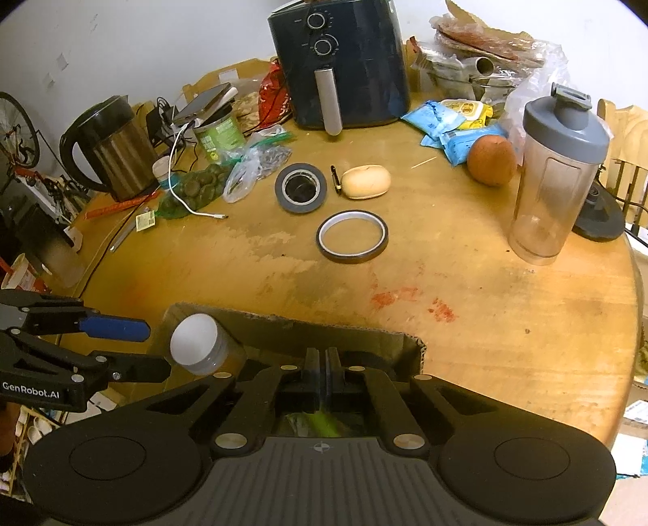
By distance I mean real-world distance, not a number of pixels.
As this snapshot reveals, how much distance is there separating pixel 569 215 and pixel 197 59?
45.80 inches

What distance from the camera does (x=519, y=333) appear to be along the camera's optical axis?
254 millimetres

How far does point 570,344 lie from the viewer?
0.749 ft

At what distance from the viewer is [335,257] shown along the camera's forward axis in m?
0.356

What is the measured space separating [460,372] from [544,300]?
5.25 inches

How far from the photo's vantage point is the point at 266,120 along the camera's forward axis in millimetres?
680

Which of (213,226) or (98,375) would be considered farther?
(213,226)

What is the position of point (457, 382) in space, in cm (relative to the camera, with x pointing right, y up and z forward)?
(12.3, -9.1, 24.4)

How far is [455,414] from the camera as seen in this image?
0.064 meters

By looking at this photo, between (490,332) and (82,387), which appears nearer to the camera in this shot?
(82,387)

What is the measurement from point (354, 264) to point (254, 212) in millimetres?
201

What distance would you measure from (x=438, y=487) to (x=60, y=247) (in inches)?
27.89

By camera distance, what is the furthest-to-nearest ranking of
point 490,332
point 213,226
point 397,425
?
point 213,226
point 490,332
point 397,425

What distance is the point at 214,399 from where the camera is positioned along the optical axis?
75mm

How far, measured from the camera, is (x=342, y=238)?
15.16 inches

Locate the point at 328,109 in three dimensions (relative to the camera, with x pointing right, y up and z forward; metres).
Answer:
(0.013, 0.307, 0.480)

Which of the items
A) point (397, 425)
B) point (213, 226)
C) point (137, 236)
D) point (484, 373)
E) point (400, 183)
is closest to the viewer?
point (397, 425)

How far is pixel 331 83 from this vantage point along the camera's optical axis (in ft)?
1.464

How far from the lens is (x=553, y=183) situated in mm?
211

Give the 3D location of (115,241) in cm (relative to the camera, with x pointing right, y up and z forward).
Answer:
(-43.4, 8.6, 53.6)

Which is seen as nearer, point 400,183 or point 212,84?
point 400,183

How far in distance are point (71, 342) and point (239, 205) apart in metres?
0.391

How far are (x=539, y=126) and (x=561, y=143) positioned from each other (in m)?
0.025
